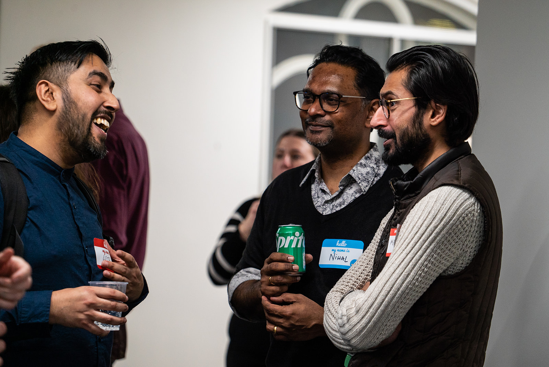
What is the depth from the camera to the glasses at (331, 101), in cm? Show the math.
Edge pixels: (294, 94), (368, 98)
True size across the line of sight ≈ 17.5 cm
Size in pixels = sqrt((368 - 294)^2 + (98 - 94)^2) = 74 px
Focal length ≈ 2730 px
Depth = focal length * true size / size in pixels = 2730 * 17.5 / 74 = 645.6 cm
